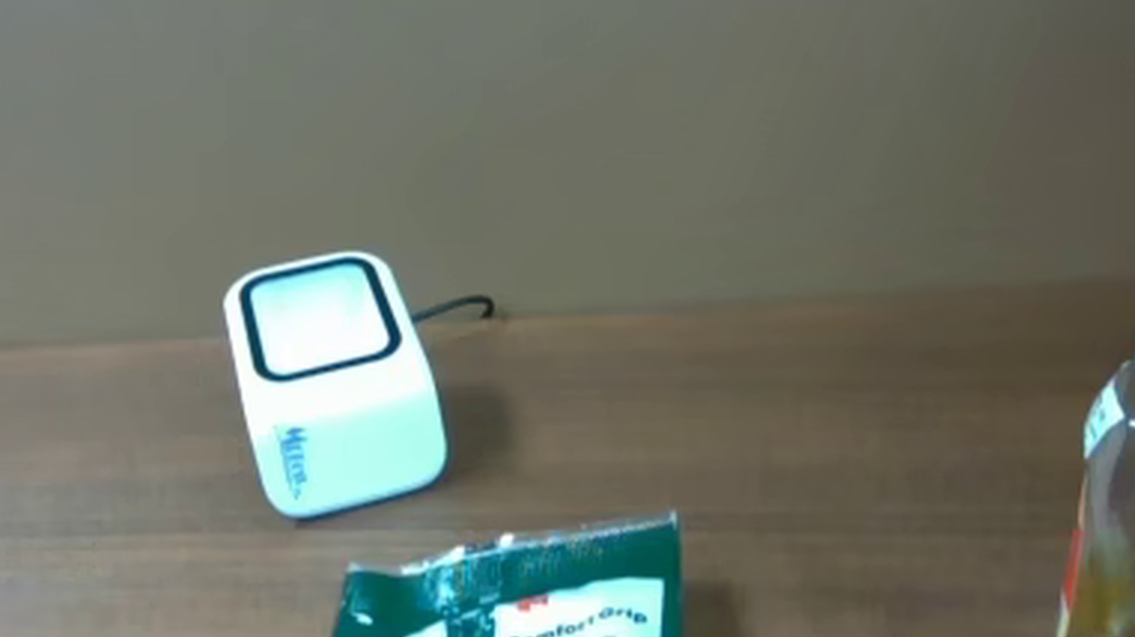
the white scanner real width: 3.4 inches.
